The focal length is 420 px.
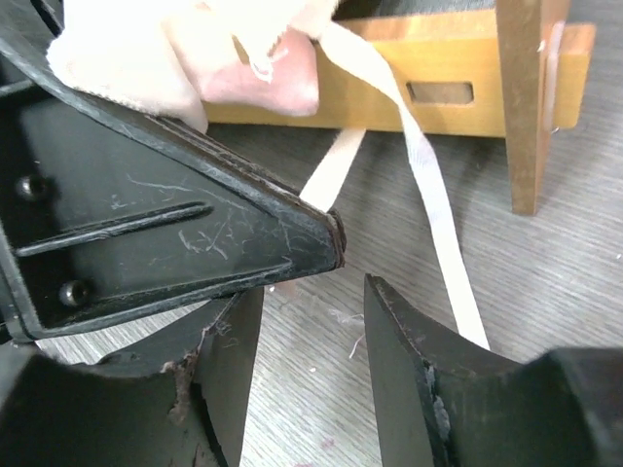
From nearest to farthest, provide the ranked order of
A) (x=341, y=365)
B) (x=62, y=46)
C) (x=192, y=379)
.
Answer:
(x=192, y=379) < (x=62, y=46) < (x=341, y=365)

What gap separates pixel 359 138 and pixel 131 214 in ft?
0.318

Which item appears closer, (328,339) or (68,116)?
(68,116)

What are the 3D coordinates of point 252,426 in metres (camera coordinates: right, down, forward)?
(-0.029, 0.096, 0.208)

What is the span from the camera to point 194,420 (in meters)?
0.073

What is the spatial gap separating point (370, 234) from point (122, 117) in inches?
5.48

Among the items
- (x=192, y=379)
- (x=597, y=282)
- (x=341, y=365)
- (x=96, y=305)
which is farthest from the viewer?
(x=341, y=365)

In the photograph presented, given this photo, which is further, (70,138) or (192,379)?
(70,138)

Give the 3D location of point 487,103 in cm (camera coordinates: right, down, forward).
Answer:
(5.5, -4.1, 13.1)

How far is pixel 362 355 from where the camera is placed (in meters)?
0.196

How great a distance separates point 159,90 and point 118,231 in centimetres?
3.8

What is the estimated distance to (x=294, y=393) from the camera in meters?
0.204

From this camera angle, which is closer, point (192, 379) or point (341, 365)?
point (192, 379)

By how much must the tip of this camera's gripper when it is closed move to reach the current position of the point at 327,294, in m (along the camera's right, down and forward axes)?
(0.008, 0.013, 0.064)

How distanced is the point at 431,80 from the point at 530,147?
3.7 cm

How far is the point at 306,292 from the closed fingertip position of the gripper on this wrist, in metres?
0.072

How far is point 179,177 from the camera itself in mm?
109

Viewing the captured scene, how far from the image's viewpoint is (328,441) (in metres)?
0.189

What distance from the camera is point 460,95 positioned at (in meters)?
0.133

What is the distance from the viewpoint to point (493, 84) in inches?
4.86

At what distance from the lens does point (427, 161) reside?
16.1 centimetres

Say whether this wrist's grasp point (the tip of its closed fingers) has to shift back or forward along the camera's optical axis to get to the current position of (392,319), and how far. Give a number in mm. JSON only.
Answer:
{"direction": "back", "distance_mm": 52}

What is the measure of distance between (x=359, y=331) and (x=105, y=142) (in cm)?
13.8

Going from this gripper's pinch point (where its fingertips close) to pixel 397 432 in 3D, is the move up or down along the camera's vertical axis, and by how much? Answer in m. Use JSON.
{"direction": "down", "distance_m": 0.025}

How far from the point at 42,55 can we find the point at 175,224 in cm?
5.0

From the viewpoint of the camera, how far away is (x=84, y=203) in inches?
4.48

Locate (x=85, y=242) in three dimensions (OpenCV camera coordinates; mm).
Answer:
(-62, 3, 117)
